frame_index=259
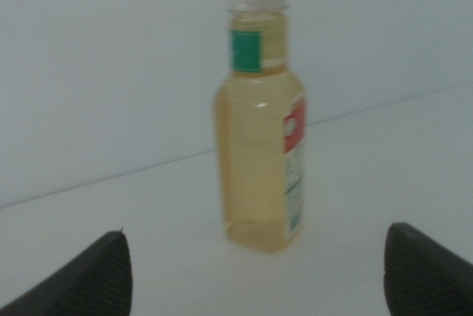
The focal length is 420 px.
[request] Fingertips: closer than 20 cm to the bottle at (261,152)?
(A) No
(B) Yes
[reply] B
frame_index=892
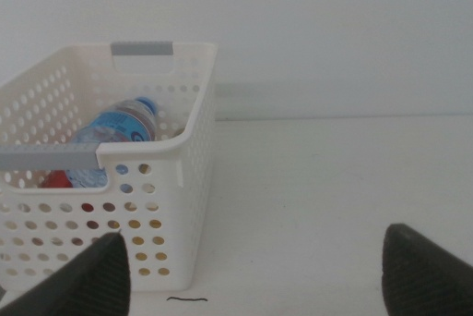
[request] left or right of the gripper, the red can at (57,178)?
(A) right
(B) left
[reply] B
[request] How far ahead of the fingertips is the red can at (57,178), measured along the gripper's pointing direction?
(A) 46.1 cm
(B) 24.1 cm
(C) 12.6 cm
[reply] B
